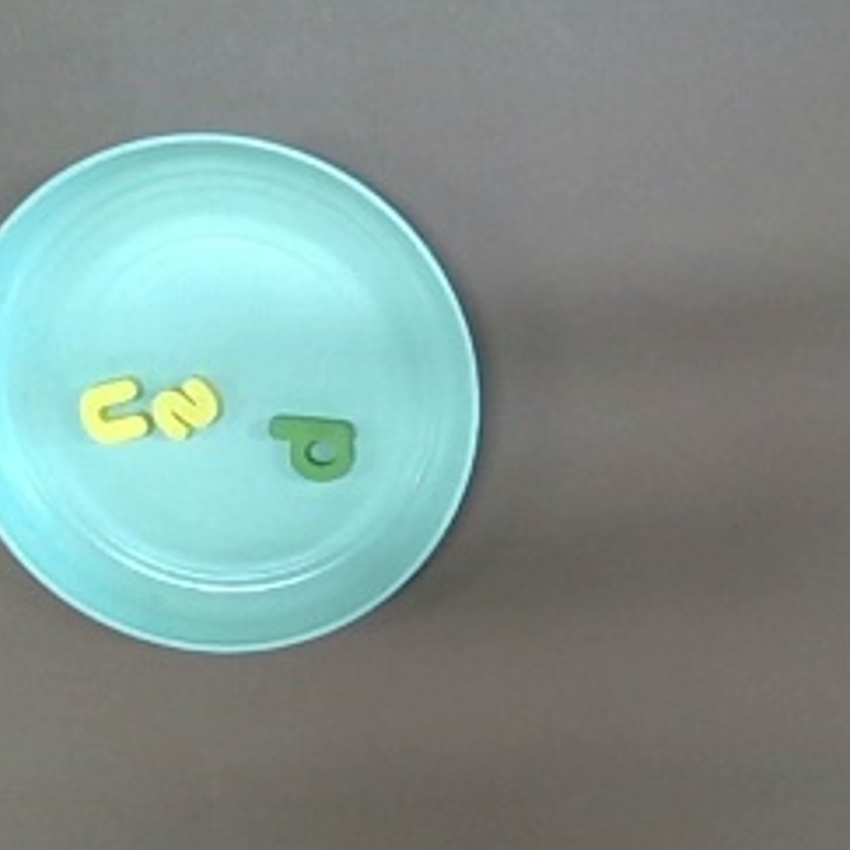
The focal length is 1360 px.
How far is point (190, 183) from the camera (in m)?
0.50
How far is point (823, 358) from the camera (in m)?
0.53
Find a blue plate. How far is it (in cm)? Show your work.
Position in the image: (211, 351)
Endpoints: (213, 138), (213, 648)
Apparent size = 648 - 138 = 510 px
Physical size ≈ 19.7 cm
Distance from the camera = focal length · physical size / apparent size = 1360 · 19.7 / 510 = 52.5 cm
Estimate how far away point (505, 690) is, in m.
0.56
